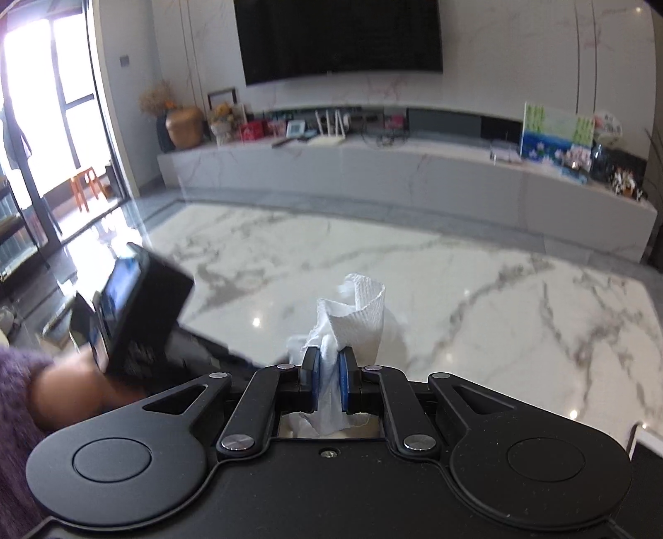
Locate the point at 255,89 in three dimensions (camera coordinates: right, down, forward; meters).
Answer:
(-0.499, -1.261, 1.743)

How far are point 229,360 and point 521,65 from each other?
1.657 m

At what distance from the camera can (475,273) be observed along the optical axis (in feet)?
1.544

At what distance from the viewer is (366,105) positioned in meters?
1.526

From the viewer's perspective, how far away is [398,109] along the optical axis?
1.493 meters

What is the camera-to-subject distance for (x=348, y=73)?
143.4cm

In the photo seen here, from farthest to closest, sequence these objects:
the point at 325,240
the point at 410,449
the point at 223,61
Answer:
1. the point at 223,61
2. the point at 325,240
3. the point at 410,449

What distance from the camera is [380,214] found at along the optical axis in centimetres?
154.7

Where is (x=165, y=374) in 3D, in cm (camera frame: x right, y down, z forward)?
(-9.8, 5.6, 16.0)

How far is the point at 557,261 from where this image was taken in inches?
18.48

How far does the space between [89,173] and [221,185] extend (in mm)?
1850

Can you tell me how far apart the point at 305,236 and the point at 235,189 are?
1.581 meters

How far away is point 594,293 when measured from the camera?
0.393m

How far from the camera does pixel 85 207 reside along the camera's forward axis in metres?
2.467

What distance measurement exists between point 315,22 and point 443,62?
706 millimetres

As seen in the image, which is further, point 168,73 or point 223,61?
point 168,73

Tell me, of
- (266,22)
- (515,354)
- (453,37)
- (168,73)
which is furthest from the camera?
(168,73)

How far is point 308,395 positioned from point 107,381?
0.481 ft

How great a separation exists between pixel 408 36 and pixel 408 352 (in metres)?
1.480

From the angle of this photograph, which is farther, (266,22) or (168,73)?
(168,73)

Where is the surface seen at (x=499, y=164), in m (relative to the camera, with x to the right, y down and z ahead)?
(0.766, -0.521, 1.185)

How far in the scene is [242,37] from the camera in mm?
1428

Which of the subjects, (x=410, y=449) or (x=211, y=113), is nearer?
(x=410, y=449)
